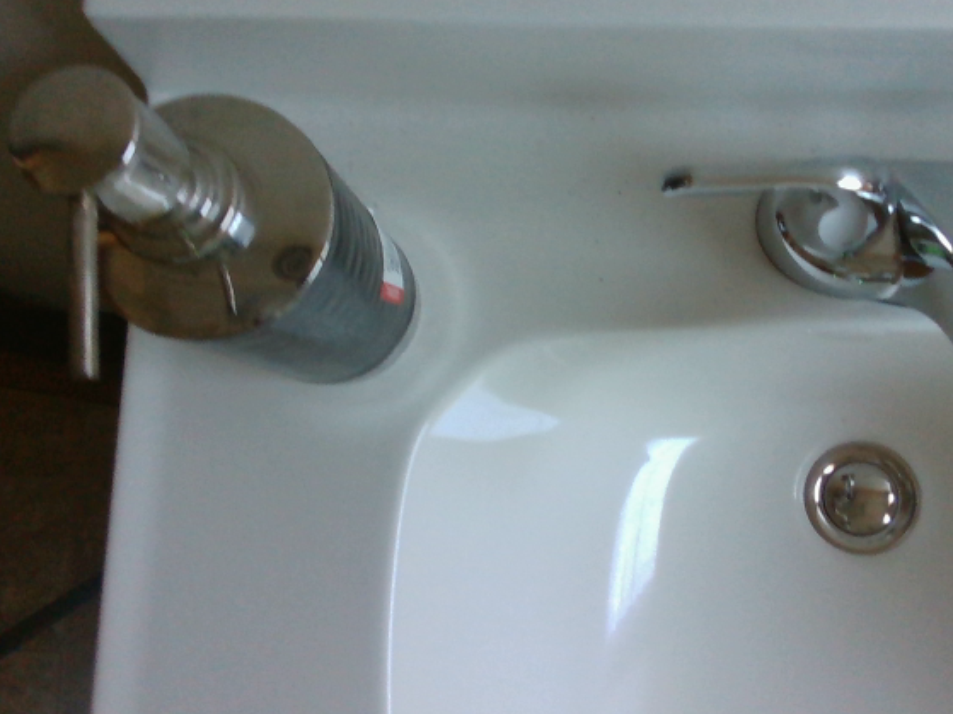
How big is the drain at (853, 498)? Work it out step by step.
Actual size ≈ 5.6 cm
Opposite edges: (805, 498), (918, 498)
Size in the image = 918 - 805 = 113 px
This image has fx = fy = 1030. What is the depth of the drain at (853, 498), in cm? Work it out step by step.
Depth = focal length * actual size / size in the image = 1030 * 5.6 / 113 = 51.0 cm
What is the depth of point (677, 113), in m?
0.391
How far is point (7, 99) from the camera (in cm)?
49.0
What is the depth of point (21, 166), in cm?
20.0
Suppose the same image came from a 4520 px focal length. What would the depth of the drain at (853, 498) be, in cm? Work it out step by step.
Depth = focal length * actual size / size in the image = 4520 * 5.6 / 113 = 224.0 cm
